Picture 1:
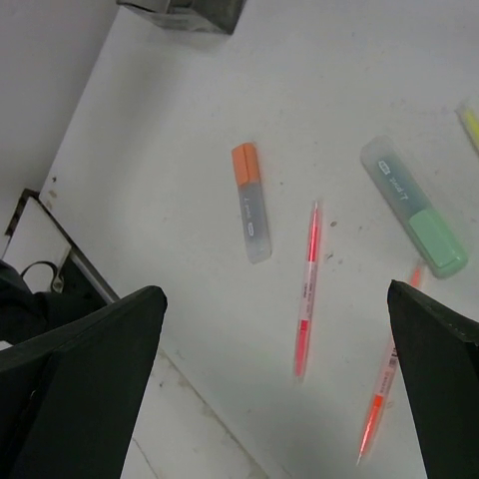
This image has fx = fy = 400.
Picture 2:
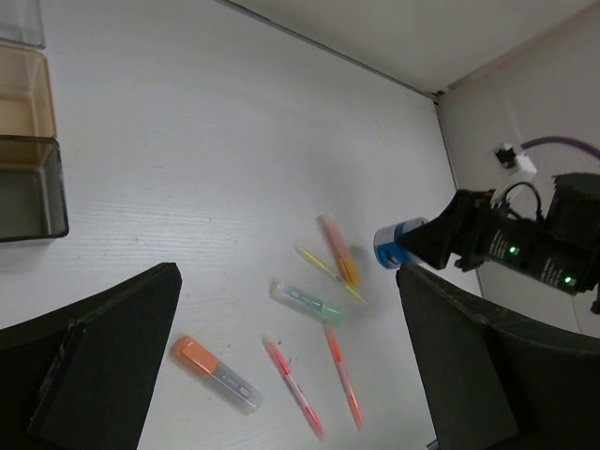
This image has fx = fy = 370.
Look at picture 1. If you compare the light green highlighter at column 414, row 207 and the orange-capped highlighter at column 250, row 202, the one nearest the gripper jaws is the light green highlighter.
